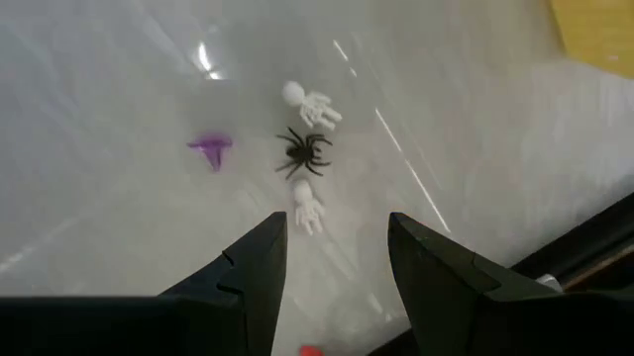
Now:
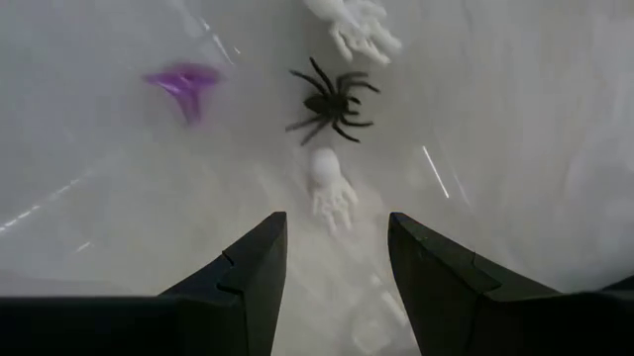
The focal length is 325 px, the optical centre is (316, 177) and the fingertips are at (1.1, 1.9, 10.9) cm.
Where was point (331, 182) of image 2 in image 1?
[305, 201]
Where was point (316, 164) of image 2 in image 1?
[296, 190]
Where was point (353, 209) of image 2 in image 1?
[322, 219]
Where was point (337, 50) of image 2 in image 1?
[304, 123]
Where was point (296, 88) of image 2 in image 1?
[280, 145]
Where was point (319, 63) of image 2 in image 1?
[294, 129]
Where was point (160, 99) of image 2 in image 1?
[197, 157]
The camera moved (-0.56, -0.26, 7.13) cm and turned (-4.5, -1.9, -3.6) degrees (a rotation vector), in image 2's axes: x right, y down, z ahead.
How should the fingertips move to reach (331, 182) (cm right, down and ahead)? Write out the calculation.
Same point in image 1: (305, 201)
Lens distortion: small, but the point shifts too little to triangulate reliably
Estimated depth: about 13.3 cm
Right of the camera = (x - centre x) * depth / focal length = (331 - 316) * 13.3 / 325 = 0.6 cm
Down from the camera = (y - centre y) * depth / focal length = (182 - 177) * 13.3 / 325 = 0.2 cm
Offset = (right, down, depth) - fingertips = (0.6, 0.2, 13.3) - (1.1, 1.9, 10.9) = (-0.5, -1.7, 2.4) cm
Would closing now pinch that exact spot? no
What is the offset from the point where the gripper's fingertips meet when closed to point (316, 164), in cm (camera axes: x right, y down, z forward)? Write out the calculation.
Same point in image 1: (296, 190)
Lens distortion: small
With the camera's turn undone = (296, 190) rotated by (4.5, 1.9, 3.6) degrees = (307, 164)
Disparity in x = 307 - 316 = -9 px, too small to triangulate
Estimated depth: about 12.9 cm
Right of the camera = (x - centre x) * depth / focal length = (316 - 316) * 12.9 / 325 = 0.0 cm
Down from the camera = (y - centre y) * depth / focal length = (164 - 177) * 12.9 / 325 = -0.5 cm
Offset = (right, down, depth) - fingertips = (0.0, -0.5, 12.9) - (1.1, 1.9, 10.9) = (-1.1, -2.4, 2.0) cm
Would closing now pinch that exact spot? no
